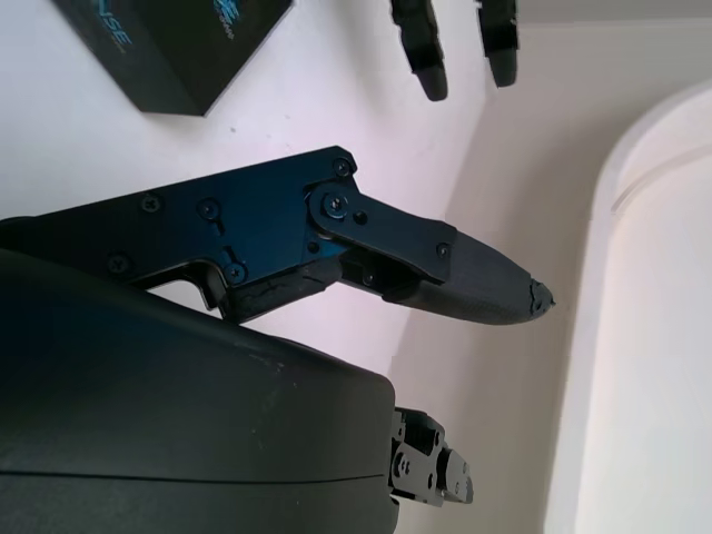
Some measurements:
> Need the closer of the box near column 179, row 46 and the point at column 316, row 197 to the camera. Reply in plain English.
Between the point at column 316, row 197 and the box near column 179, row 46, the nearer to the camera turns out to be the point at column 316, row 197.
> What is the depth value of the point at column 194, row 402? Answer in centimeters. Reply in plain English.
Along the camera's viewing axis, the point at column 194, row 402 is 6.1 centimetres out.
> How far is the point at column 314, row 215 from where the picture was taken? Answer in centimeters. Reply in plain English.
The point at column 314, row 215 appears at a camera distance of 8.7 centimetres.
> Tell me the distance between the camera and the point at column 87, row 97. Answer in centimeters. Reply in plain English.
Along the camera's viewing axis, the point at column 87, row 97 is 18.2 centimetres out.
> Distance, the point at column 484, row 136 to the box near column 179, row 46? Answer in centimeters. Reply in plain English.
The Euclidean distance from the point at column 484, row 136 to the box near column 179, row 46 measures 92.2 centimetres.
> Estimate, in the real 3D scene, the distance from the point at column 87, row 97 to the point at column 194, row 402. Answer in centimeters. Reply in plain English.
In the real scene, the point at column 87, row 97 and the point at column 194, row 402 are separated by 17.8 centimetres, point to point.
